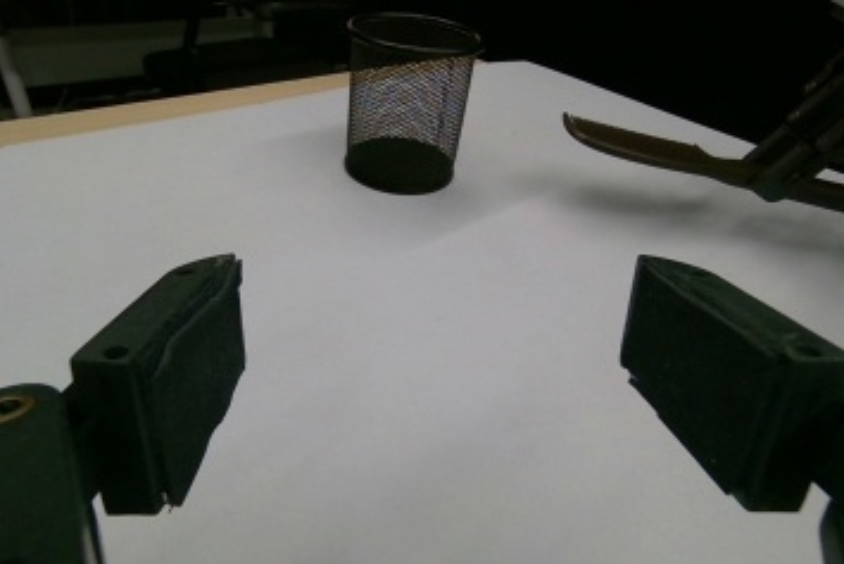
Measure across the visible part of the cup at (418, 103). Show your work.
Physical span ≈ 7.5 cm
Opposite edges: (351, 102), (465, 104)
Span in the image = √((465 − 351)² + (104 − 102)²) = 114 px
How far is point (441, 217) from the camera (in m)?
0.345
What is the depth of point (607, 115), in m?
0.549
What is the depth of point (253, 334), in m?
0.244
